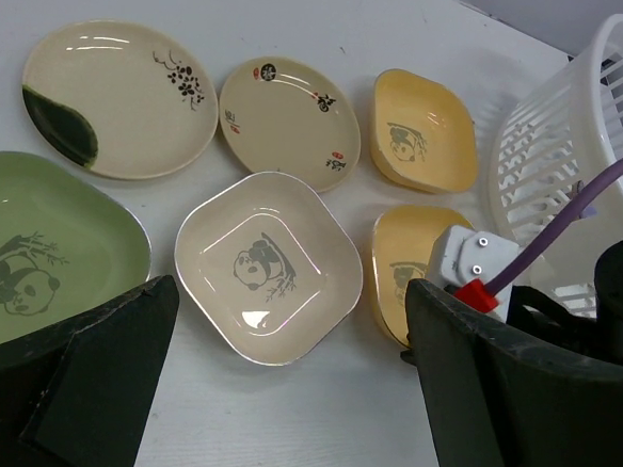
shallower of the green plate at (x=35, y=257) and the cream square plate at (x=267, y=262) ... the green plate
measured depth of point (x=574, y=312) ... 488 mm
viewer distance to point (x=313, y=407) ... 350 mm
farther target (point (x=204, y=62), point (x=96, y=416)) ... point (x=204, y=62)
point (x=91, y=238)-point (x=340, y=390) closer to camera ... point (x=91, y=238)
